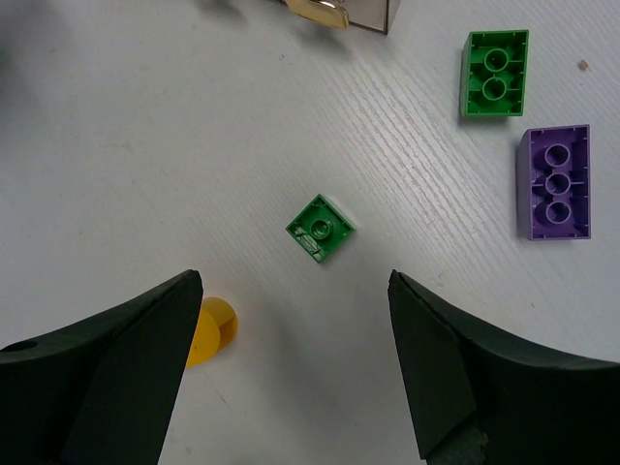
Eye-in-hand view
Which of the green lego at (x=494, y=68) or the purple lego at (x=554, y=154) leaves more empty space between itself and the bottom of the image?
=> the green lego
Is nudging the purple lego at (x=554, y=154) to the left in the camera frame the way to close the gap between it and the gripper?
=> yes
